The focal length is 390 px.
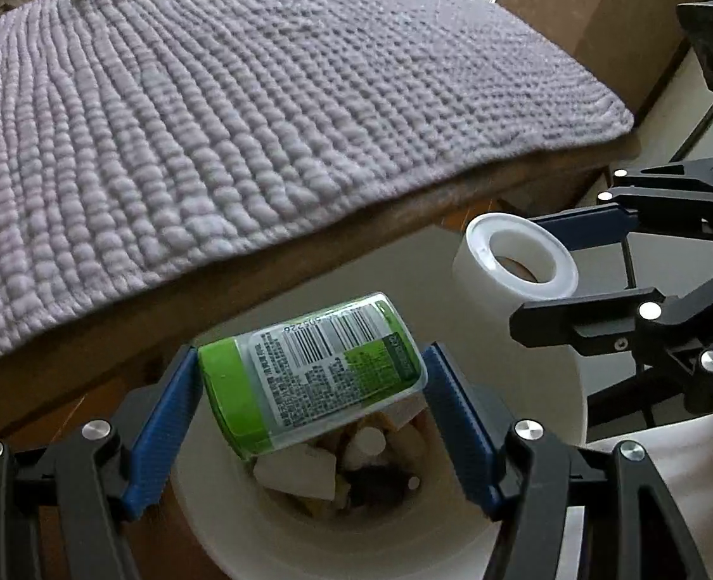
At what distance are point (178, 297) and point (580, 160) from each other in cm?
26.5

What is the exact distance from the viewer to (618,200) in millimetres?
147

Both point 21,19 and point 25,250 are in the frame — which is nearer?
point 25,250

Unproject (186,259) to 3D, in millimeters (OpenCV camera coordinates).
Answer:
(-62, -11, 133)

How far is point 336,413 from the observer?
0.099 meters

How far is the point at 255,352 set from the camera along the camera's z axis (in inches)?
4.05

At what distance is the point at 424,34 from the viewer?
25.9 cm

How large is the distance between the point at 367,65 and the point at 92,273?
0.198m

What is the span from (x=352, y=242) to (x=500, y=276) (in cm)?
6.2

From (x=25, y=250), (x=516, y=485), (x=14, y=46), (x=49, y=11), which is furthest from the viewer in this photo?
(x=49, y=11)

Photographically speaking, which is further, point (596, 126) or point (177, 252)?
point (596, 126)

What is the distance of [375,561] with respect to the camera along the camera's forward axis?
244mm

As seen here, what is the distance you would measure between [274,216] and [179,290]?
0.047 m

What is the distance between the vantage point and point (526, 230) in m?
0.148

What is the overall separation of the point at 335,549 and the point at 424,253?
0.241 m

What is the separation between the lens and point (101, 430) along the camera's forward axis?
0.066 meters

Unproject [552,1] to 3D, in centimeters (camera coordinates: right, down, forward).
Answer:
(62.4, -82.6, 81.3)

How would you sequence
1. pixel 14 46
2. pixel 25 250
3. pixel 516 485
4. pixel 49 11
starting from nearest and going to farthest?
pixel 516 485, pixel 25 250, pixel 14 46, pixel 49 11

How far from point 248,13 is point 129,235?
0.688ft

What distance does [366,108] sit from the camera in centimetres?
19.3

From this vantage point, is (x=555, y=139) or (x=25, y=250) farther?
(x=555, y=139)

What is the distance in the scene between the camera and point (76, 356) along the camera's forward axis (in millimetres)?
112

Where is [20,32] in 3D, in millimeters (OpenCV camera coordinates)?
(-290, -225, 185)
